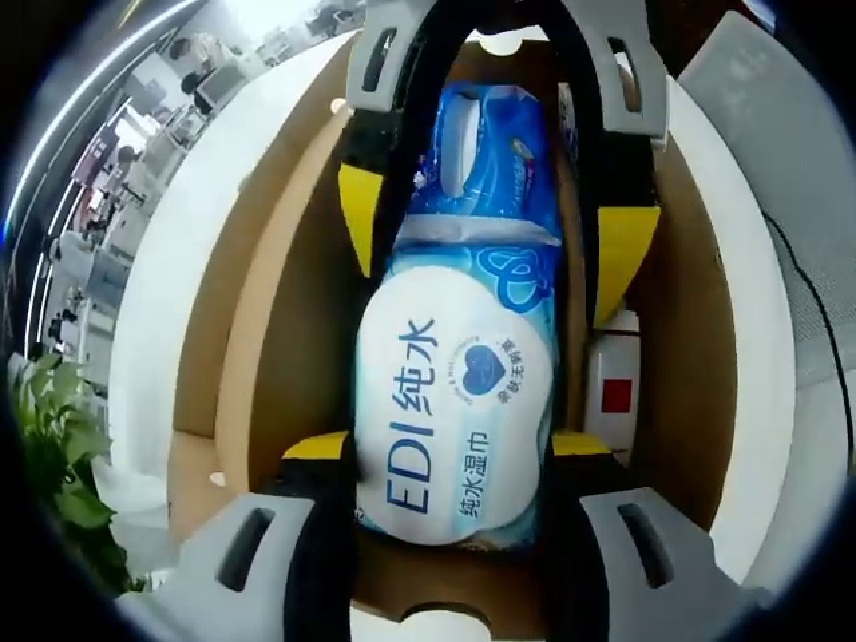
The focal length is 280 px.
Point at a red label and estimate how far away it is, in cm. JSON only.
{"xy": [613, 395], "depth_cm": 10.6}
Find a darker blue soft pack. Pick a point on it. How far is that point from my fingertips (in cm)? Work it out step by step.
Where the fingertips would meet: pixel (434, 419), depth ≈ 12.4 cm
Darker blue soft pack: pixel (488, 149), depth ≈ 12.1 cm
Ahead = object depth − fingertip depth = 12.1 − 12.4 = -0.3 cm
Right of the fingertips ≈ 2.6 cm
Down from the fingertips ≈ -12.9 cm
Straight-line distance = √(ahead² + right² + down²) = √((-0.3)² + 2.6² + (-12.9)²) = 13.2 cm
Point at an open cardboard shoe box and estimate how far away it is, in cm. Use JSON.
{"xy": [274, 308], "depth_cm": 8.8}
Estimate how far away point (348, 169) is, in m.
0.09
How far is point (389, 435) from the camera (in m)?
0.10
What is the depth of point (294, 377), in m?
0.10
